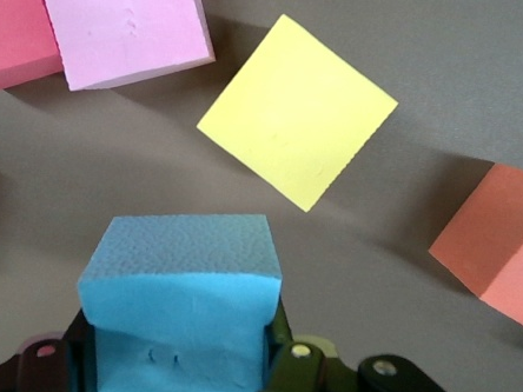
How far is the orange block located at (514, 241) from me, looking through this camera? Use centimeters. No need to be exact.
20cm

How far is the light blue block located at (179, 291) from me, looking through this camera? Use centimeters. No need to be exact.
13cm

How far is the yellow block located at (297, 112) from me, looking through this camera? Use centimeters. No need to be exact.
19cm

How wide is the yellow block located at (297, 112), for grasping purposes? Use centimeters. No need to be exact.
6cm

